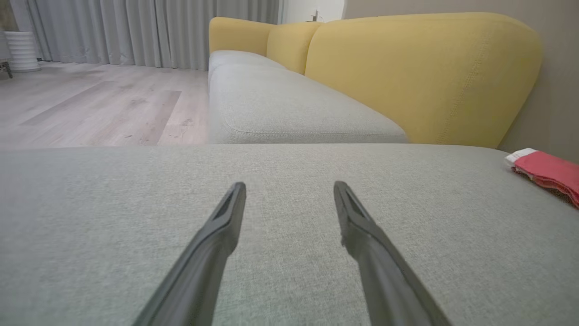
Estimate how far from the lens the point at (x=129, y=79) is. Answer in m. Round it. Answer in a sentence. Relative to the camera, the point at (x=129, y=79) sits at a depth of 2.17 m.
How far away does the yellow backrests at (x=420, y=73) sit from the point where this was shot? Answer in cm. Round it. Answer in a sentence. From the viewpoint of this photo, the yellow backrests at (x=420, y=73) is 66 cm away.
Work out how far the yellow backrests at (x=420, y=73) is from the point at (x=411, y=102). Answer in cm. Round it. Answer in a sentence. The vector from the yellow backrests at (x=420, y=73) to the point at (x=411, y=102) has a length of 9 cm.
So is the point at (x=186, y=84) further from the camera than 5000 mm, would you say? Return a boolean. False
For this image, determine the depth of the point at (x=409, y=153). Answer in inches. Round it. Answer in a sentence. Seen from the camera, the point at (x=409, y=153) lies at a depth of 15 in.
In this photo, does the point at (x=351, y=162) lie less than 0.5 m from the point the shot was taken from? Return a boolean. True
